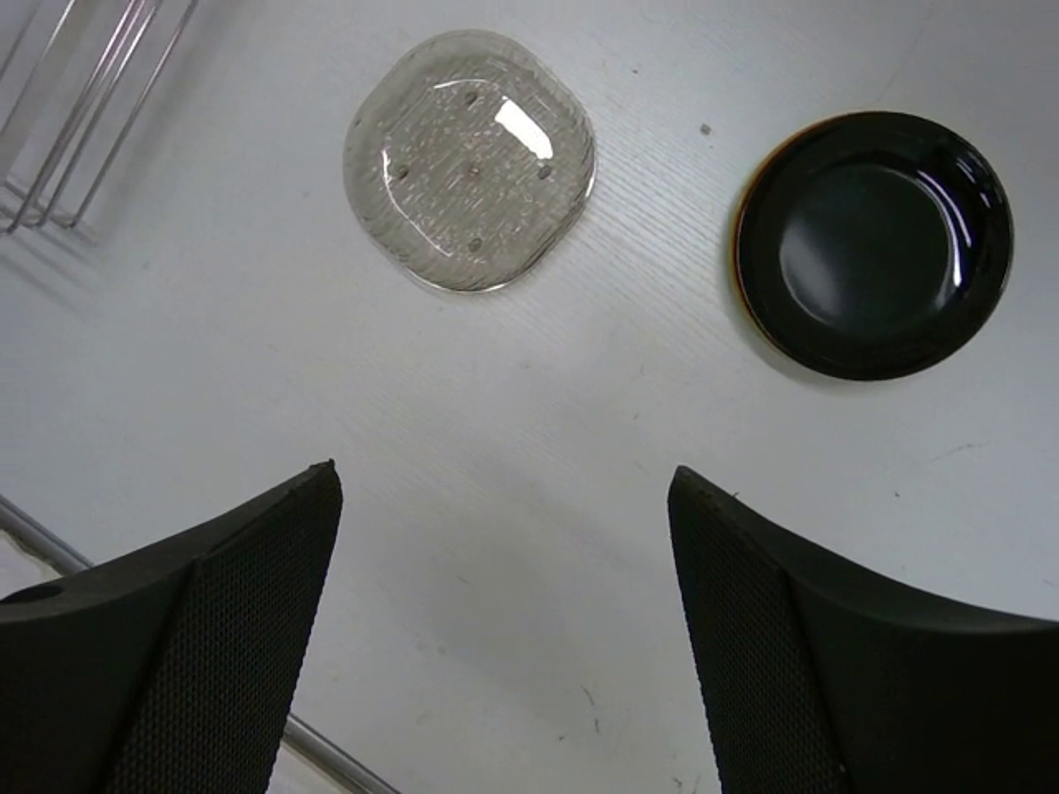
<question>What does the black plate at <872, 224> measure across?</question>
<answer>It's about 149 millimeters across.</answer>
